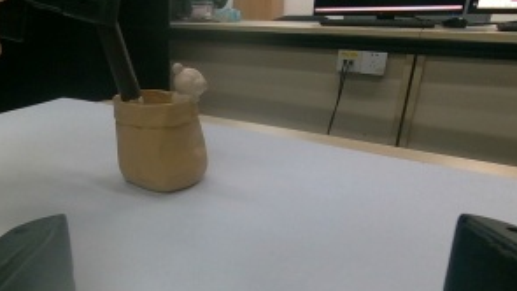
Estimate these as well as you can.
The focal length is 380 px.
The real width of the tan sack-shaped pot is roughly 76 mm.
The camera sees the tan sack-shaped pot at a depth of 323 mm.
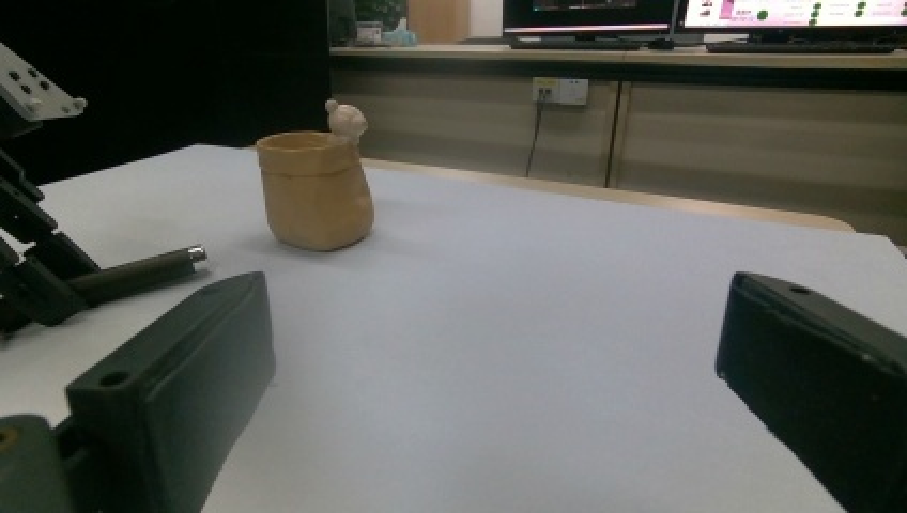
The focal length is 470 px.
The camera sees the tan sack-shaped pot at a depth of 339 mm.
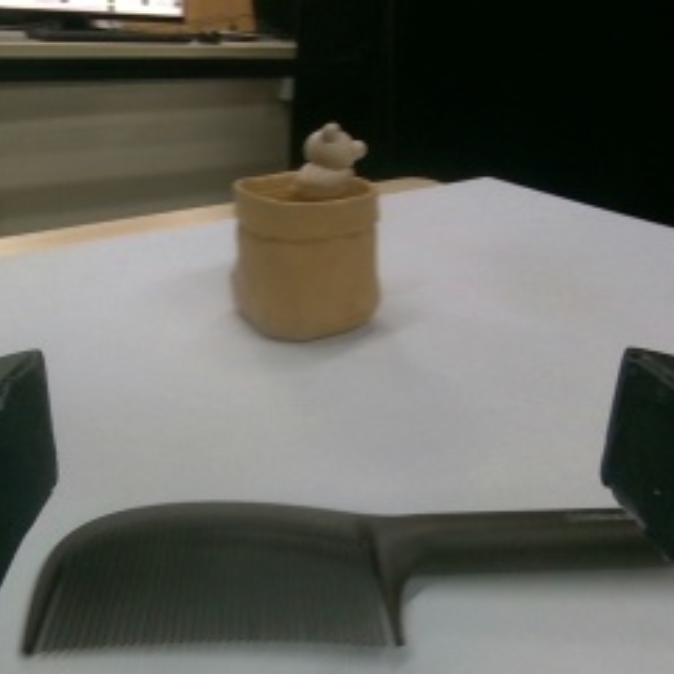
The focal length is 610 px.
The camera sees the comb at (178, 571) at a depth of 192 mm.
